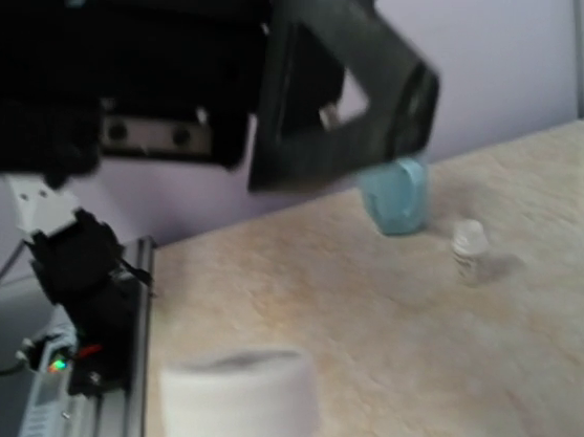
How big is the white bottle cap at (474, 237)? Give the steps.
Physical size: about 3.2 cm
Endpoints: (453, 237), (487, 237)
Apparent size = 487 - 453 = 34 px
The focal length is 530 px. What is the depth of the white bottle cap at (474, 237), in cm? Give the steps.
Depth = focal length * physical size / apparent size = 530 * 3.2 / 34 = 49.9 cm
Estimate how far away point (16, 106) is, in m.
0.129
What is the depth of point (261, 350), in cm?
50.6
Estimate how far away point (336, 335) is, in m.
0.495
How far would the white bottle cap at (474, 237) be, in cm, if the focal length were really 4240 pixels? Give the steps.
Depth = focal length * physical size / apparent size = 4240 * 3.2 / 34 = 399.1 cm
